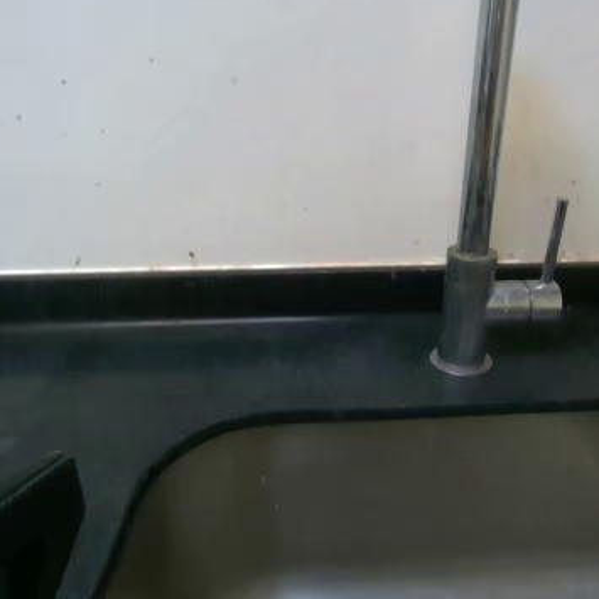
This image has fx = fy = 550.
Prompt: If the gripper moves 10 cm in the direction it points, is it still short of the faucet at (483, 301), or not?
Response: Yep

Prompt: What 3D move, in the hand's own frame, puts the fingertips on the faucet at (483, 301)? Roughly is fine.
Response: Right: 4 in, down: 5 in, forward: 12 in

